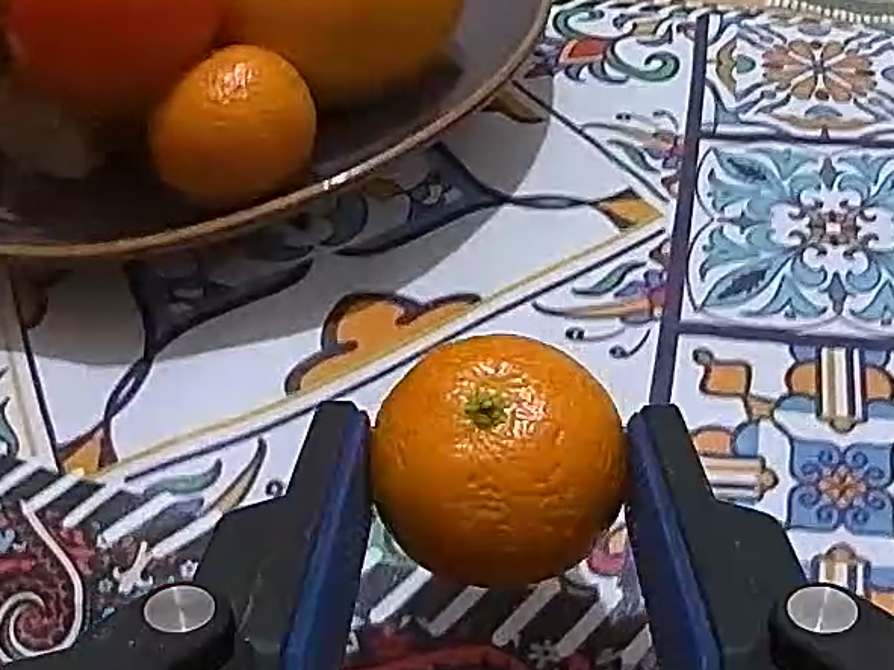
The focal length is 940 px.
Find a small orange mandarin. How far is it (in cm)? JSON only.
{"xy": [495, 443], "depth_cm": 10.8}
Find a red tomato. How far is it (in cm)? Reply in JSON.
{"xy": [108, 6], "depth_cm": 17.6}
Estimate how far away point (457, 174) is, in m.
0.23
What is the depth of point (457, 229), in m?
0.21
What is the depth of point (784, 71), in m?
0.25
